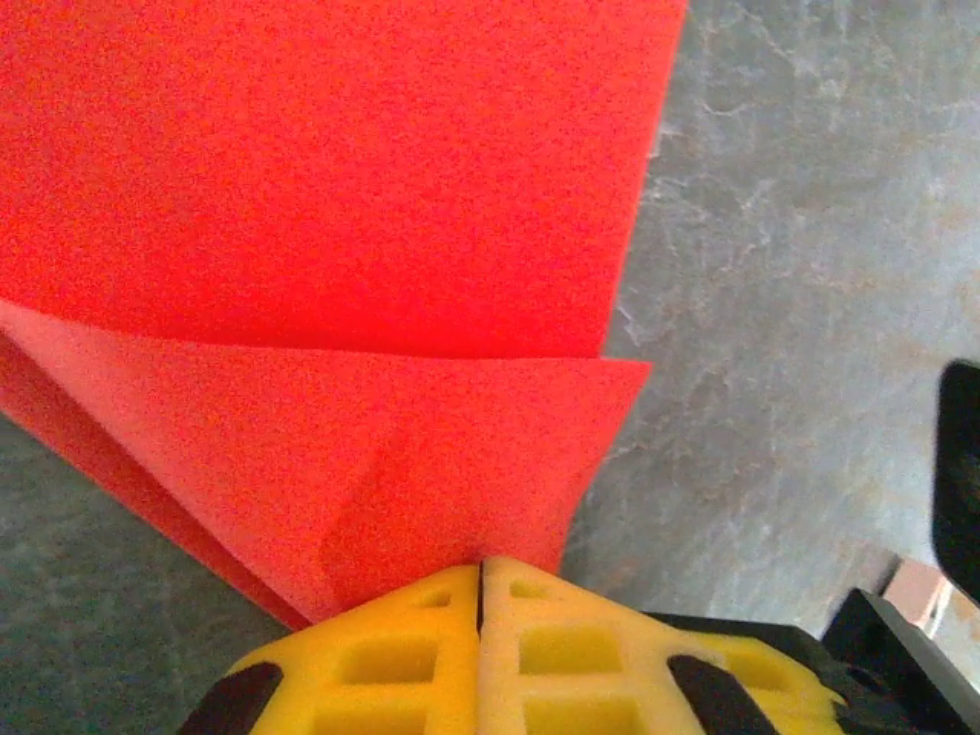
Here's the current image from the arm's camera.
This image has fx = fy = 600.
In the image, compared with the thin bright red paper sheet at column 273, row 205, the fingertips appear lower.
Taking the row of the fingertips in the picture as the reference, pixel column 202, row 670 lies below it.
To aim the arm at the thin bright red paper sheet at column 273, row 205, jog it 24 mm to the left and 59 mm up.
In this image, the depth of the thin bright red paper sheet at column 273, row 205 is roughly 66 mm.
